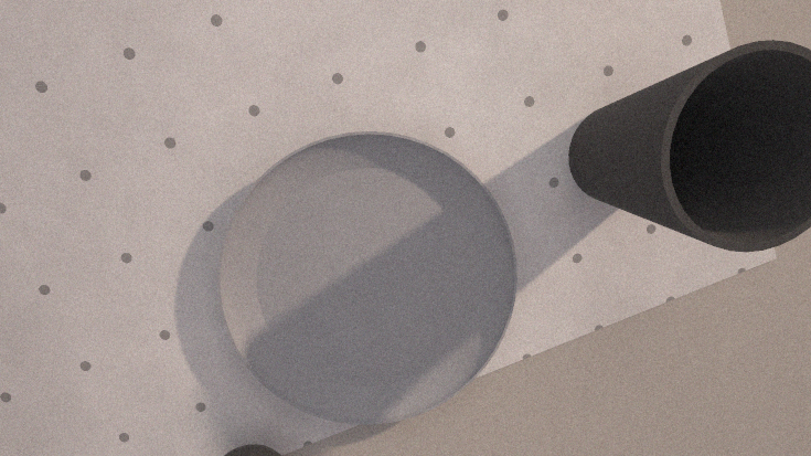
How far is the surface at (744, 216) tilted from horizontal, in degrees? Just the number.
83
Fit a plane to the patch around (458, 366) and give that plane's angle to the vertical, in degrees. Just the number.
64
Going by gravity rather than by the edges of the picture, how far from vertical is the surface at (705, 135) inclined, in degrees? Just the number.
6
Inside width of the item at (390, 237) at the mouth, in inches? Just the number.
6
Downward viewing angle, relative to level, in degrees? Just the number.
80
